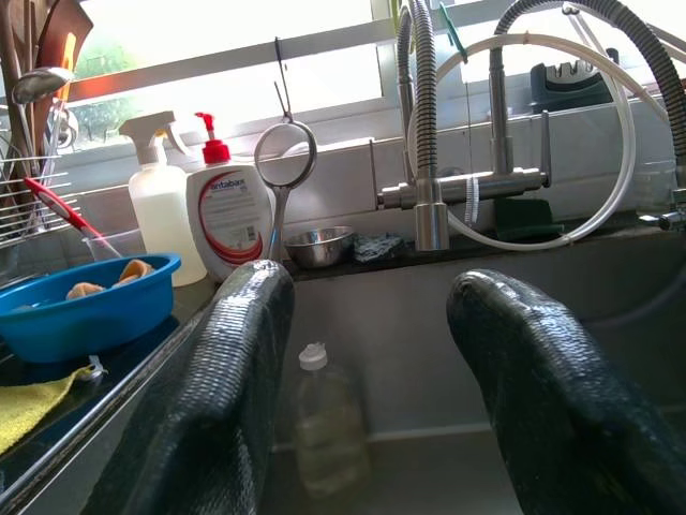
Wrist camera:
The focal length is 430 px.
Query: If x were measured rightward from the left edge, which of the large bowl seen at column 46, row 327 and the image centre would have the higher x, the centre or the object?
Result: The centre
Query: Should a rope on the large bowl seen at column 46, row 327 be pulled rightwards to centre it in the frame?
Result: Yes
